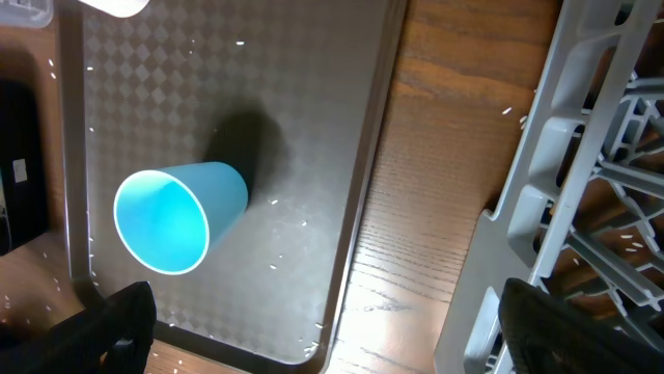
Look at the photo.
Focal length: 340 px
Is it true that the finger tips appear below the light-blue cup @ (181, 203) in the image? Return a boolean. True.
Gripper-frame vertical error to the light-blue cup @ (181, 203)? Shift 0.064 meters down.
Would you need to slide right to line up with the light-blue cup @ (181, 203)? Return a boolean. false
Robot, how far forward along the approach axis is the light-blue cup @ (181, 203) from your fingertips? About 0.187 meters along the axis.
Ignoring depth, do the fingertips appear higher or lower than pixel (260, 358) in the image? The fingertips are higher in the image.
